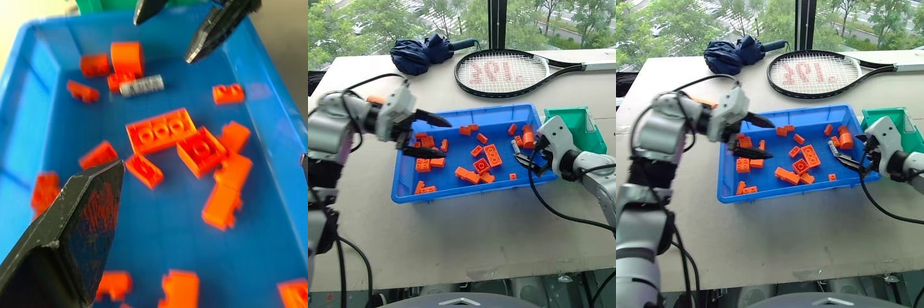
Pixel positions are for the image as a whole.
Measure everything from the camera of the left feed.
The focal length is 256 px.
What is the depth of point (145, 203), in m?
0.208
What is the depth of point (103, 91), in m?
0.278
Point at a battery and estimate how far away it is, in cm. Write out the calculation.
Pixel: (142, 85)
Endpoints: (119, 90), (163, 81)
Size in pixels = sqrt((163 - 119)**2 + (90 - 81)**2) = 45 px
Real size ~ 4.6 cm
Depth = focal length * real size / size in pixels = 256 * 4.6 / 45 = 26.2 cm
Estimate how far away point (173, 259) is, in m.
0.184
